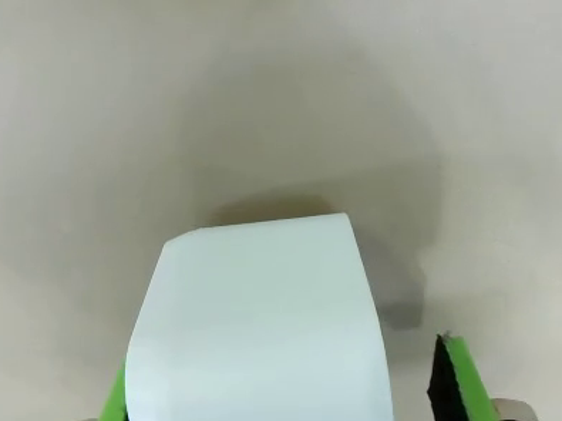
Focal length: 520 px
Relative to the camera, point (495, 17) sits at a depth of 0.12 m.
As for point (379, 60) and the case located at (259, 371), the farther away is point (379, 60).
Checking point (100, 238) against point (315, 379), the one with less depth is point (315, 379).
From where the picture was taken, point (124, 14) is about 0.12 m away.
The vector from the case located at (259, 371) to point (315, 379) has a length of 0.01 m.
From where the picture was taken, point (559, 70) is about 0.13 m away.
